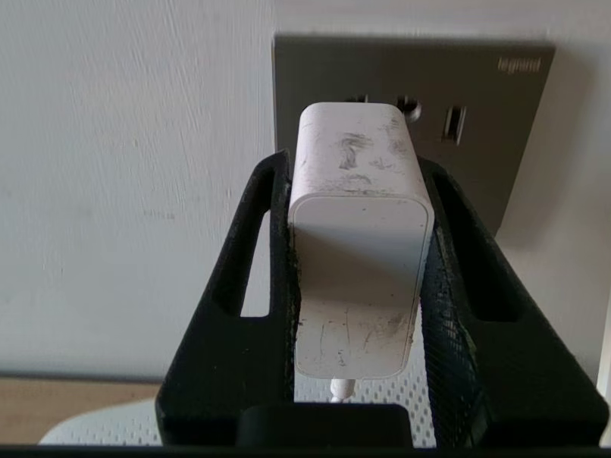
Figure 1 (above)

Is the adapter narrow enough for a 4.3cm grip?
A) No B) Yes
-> B) Yes
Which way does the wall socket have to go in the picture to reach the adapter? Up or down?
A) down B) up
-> A) down
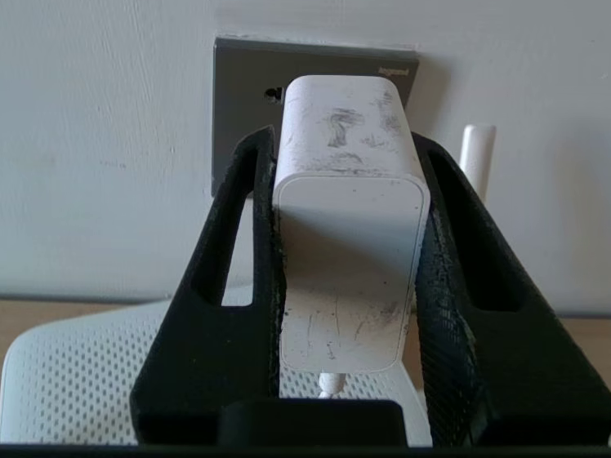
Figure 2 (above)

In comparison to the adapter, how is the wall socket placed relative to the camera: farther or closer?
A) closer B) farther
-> B) farther
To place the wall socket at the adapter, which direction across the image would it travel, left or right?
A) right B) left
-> A) right
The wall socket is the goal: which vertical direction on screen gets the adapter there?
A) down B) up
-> B) up
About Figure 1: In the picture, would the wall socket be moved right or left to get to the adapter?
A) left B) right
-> A) left
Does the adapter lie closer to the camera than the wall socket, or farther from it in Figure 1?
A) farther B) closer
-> B) closer
